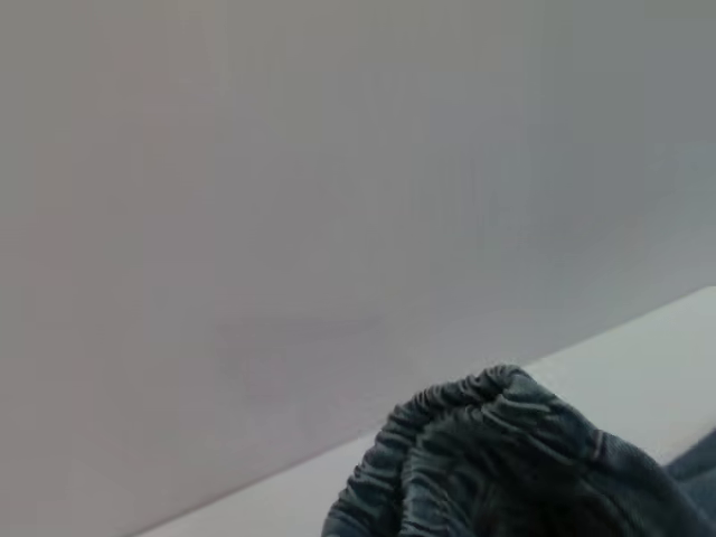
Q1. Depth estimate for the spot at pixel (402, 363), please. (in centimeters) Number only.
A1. 41.7

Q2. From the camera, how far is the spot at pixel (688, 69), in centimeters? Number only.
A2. 37.4

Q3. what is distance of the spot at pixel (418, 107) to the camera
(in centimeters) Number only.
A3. 32.9

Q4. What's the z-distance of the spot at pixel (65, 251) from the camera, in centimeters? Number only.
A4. 30.1

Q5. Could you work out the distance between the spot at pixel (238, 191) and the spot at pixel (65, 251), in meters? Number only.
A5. 0.080

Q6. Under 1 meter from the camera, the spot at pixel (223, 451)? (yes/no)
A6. Yes.

